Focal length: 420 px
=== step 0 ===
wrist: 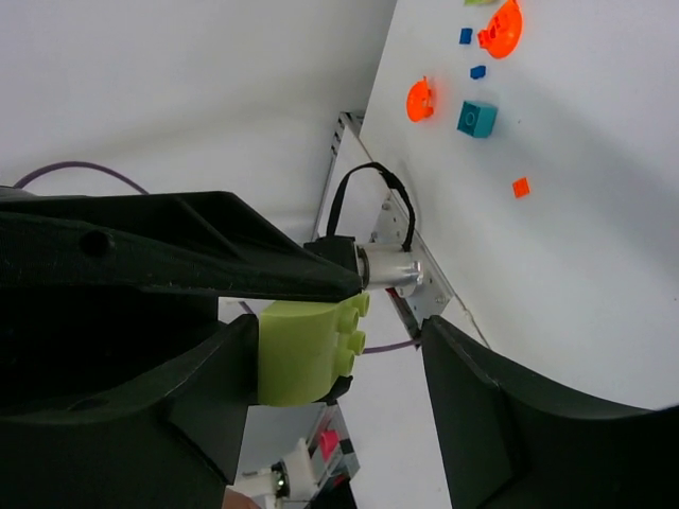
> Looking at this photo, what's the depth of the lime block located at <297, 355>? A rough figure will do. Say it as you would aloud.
Thirteen centimetres.
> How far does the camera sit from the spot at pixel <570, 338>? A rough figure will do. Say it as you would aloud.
Thirty-seven centimetres.
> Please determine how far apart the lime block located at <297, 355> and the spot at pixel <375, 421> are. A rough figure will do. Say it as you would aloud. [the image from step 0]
Sixty-nine centimetres.
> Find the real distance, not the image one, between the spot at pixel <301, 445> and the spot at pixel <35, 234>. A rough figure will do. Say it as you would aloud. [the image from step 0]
One hundred thirteen centimetres.
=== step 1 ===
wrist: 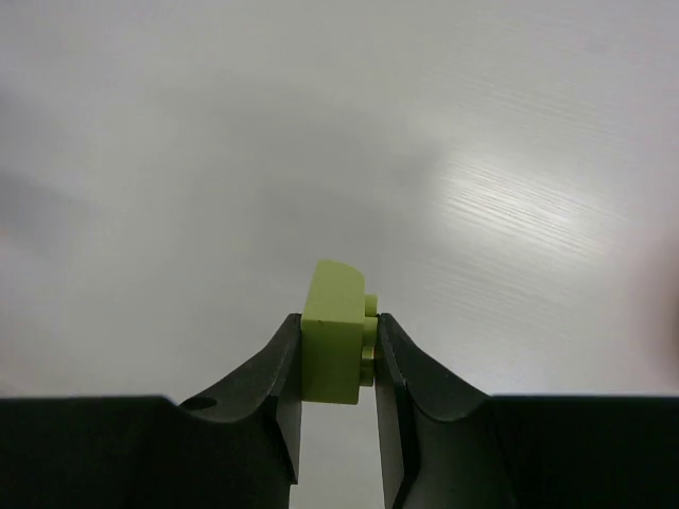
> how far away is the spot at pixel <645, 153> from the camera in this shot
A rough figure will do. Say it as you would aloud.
Thirty centimetres.
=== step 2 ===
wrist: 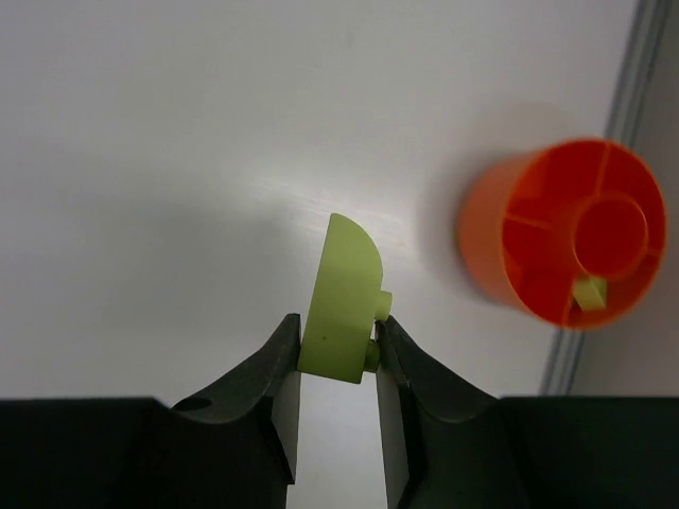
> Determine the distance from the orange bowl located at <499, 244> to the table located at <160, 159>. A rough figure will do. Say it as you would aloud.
Twenty-eight centimetres.
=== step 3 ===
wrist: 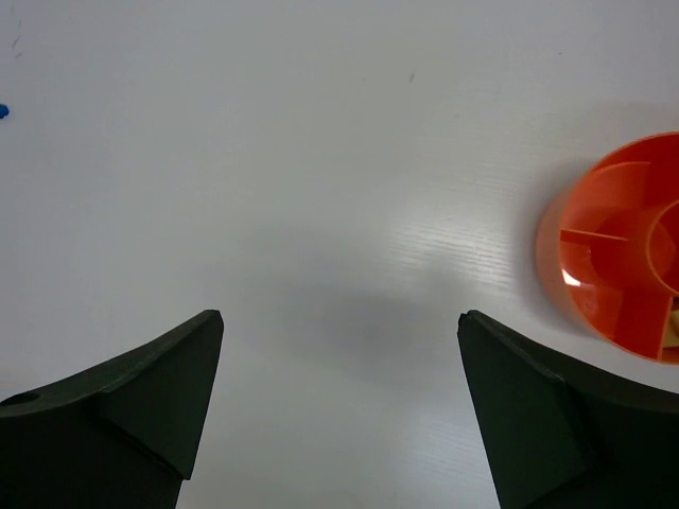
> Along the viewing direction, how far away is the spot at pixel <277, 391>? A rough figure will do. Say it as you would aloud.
Forty-two centimetres.
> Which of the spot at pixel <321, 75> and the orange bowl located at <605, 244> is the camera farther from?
The spot at pixel <321, 75>.
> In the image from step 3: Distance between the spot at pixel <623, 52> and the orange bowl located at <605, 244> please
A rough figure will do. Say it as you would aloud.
Eighteen centimetres.
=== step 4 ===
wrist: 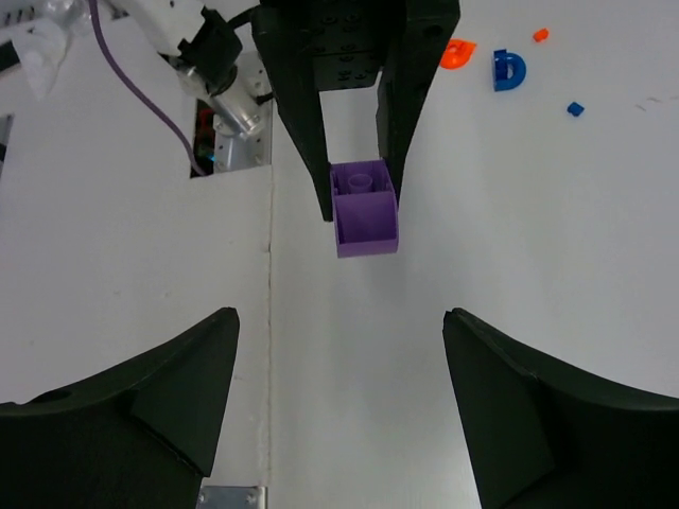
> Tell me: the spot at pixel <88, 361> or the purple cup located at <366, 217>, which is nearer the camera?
The purple cup located at <366, 217>.
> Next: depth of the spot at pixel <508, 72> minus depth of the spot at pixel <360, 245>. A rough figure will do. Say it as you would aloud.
Thirty-two centimetres.
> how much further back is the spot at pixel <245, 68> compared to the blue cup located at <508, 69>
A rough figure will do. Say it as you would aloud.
Ten centimetres.
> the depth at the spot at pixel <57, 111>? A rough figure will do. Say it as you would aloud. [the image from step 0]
Sixty-three centimetres.
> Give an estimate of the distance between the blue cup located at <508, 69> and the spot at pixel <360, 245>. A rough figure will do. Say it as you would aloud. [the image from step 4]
Forty-four centimetres.
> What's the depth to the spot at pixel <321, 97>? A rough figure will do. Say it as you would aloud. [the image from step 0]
Seventy-five centimetres.
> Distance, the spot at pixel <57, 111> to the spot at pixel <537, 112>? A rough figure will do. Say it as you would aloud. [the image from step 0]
Sixty-eight centimetres.
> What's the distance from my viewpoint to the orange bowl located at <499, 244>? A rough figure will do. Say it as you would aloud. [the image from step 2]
Thirty-one centimetres.
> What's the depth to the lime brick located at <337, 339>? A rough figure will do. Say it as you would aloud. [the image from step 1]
Twelve centimetres.
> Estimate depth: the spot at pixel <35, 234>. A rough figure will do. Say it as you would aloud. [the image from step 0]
Twelve centimetres.
